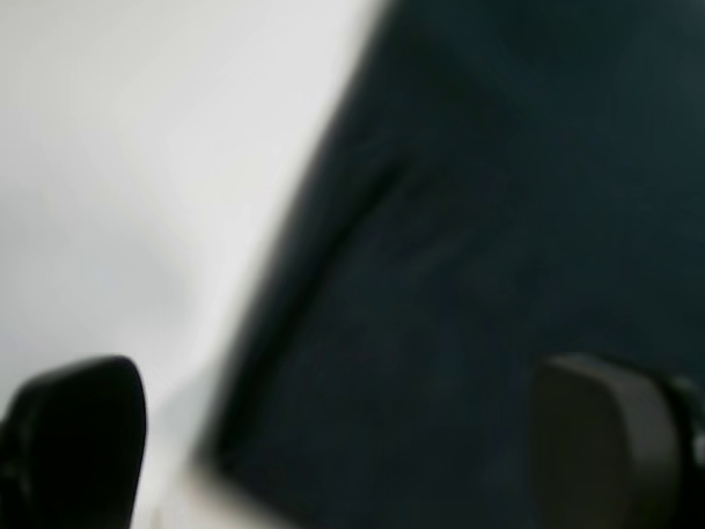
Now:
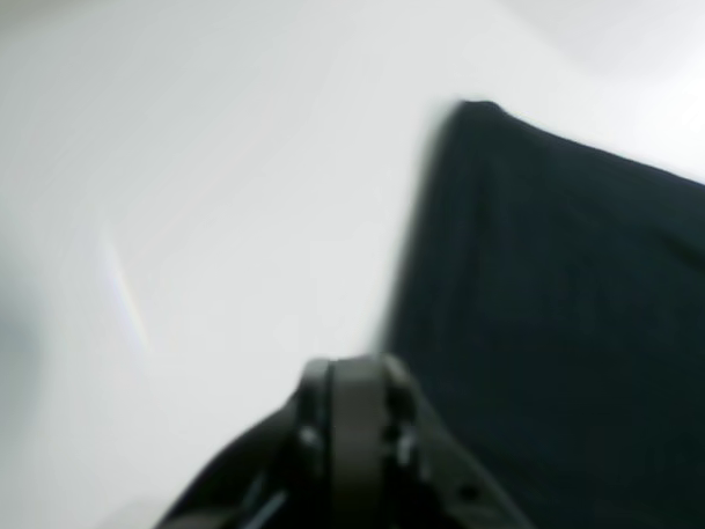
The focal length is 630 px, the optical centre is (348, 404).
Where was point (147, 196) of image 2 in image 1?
[4, 67]
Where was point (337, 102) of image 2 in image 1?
[267, 22]
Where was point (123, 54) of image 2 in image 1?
out of view
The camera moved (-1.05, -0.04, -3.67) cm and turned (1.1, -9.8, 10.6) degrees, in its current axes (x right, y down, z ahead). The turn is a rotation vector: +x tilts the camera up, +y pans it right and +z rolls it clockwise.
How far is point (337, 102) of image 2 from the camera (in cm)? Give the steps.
Match in image 1: (267, 22)
Lens distortion: small
With the camera's turn undone = (267, 22) rotated by (-1.1, 9.8, -10.6) degrees = (309, 55)
Disparity in y = 55 - 102 = -47 px
Pixels from centre = 55 - 404 = -349 px
Depth = (focal length × move down - pixels from centre × move ahead) / disparity = (630 × (-0.04) - (-349) × (-3.67)) / (-47) = (-25.2 - 1280.83) / (-47) = -1306.03 / (-47) = 27.8 cm
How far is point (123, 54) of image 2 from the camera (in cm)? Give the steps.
Match in image 1: out of view, so can't triangulate
Estimated depth ≈ 27.1 cm
